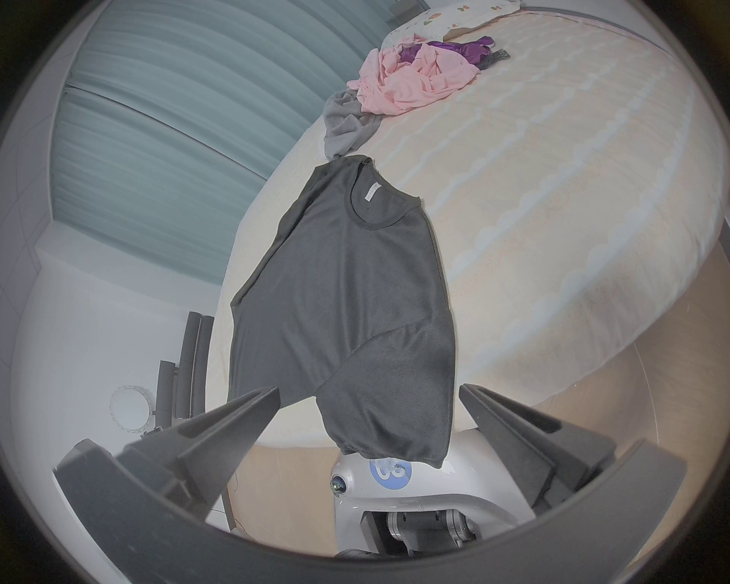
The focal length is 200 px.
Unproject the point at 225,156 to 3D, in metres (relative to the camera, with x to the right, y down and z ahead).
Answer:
(-1.092, -1.061, 1.145)

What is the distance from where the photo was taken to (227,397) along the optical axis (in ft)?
1.54

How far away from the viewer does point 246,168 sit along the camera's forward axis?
128.6 cm

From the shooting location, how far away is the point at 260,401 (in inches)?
2.88

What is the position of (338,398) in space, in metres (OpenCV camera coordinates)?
(-0.028, 0.115, 0.196)

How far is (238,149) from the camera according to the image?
3.757 ft

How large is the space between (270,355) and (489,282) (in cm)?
36.5

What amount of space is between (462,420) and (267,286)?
1.472ft

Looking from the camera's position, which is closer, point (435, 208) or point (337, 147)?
point (435, 208)

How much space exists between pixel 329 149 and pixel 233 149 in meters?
1.40

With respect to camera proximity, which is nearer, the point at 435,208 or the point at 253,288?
the point at 435,208

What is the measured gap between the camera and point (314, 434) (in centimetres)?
22.5

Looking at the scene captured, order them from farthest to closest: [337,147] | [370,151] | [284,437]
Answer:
[337,147] → [370,151] → [284,437]

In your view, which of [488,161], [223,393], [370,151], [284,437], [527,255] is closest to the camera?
[527,255]

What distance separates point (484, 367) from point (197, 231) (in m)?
2.42

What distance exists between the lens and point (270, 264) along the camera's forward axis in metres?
0.47

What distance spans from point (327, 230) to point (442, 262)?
0.713ft

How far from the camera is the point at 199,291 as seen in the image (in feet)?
6.56

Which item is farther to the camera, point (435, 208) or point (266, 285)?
point (266, 285)

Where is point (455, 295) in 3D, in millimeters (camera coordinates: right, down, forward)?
(78, 3, 161)

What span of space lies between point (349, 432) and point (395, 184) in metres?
0.31

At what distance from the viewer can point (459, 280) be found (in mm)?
163

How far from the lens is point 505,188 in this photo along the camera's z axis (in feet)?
0.49
